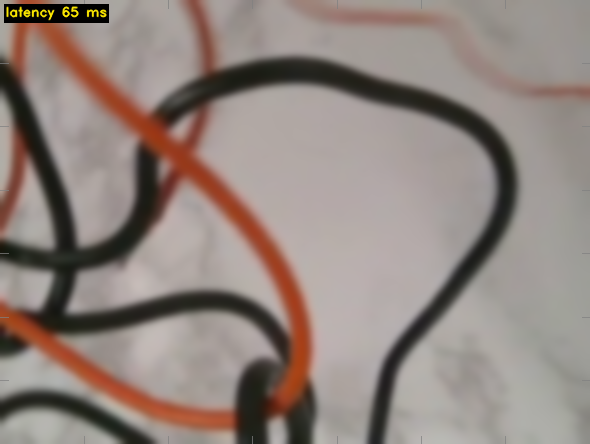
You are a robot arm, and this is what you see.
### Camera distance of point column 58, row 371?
About 0.283 meters.

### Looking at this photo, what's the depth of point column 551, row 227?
Roughly 0.246 meters.

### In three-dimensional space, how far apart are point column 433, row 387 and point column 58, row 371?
The distance is about 0.123 meters.

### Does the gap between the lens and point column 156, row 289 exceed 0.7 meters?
no

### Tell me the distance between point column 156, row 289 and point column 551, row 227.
Around 0.124 meters, point to point.

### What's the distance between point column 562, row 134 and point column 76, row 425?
Best guess: 0.171 meters.

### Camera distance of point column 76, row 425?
The camera is 0.271 meters from point column 76, row 425.

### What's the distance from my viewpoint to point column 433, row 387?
I'd say 0.237 meters.

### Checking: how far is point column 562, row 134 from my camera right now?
0.259 meters, roughly.

